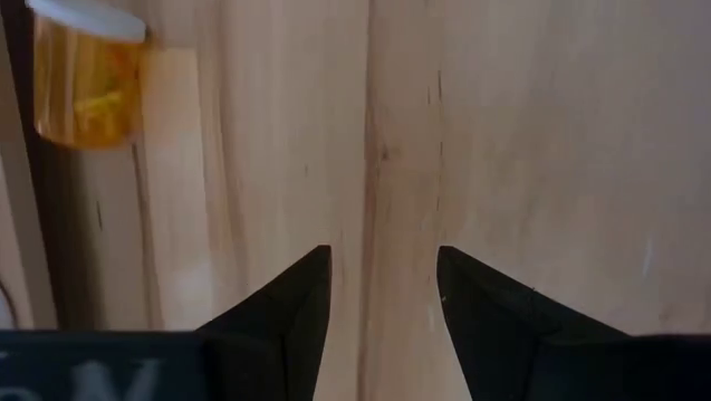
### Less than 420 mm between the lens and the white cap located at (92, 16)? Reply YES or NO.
YES

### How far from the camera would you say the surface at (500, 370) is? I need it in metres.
The camera is 0.071 m from the surface at (500, 370).

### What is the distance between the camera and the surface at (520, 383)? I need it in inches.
Depth: 2.5 in.

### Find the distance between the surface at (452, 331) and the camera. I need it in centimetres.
That's 9.5 cm.

